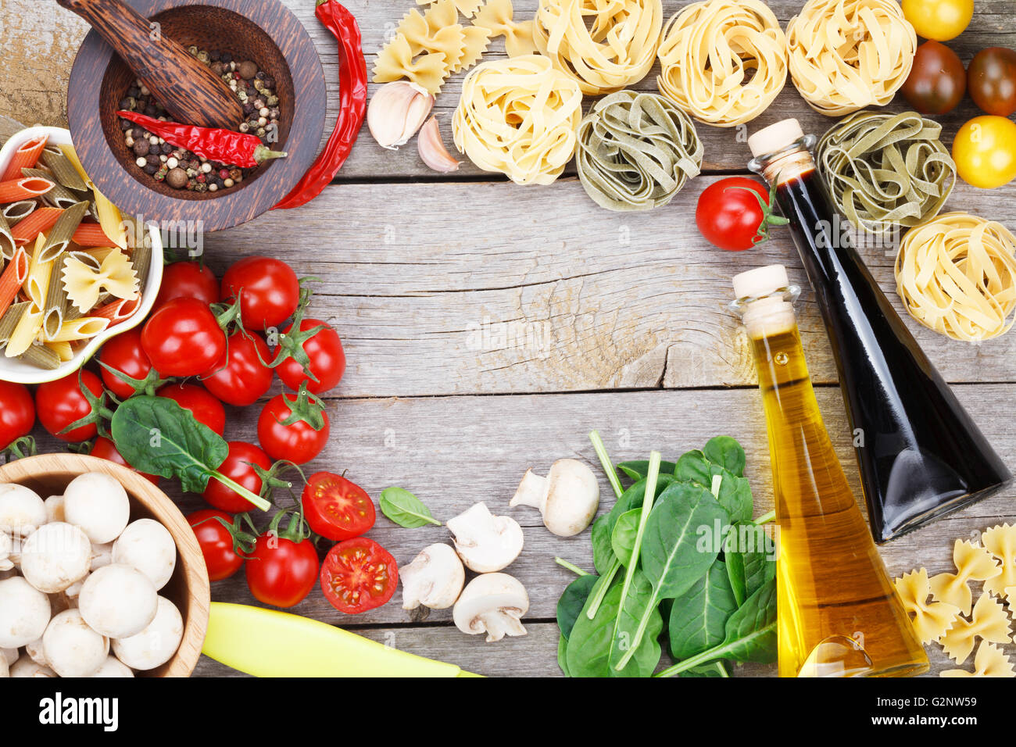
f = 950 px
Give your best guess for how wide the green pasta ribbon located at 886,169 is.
0.060 m
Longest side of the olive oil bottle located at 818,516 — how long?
0.197 m
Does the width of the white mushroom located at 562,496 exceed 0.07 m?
No
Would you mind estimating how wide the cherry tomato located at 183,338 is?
0.036 m
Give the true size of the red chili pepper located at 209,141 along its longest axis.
0.073 m
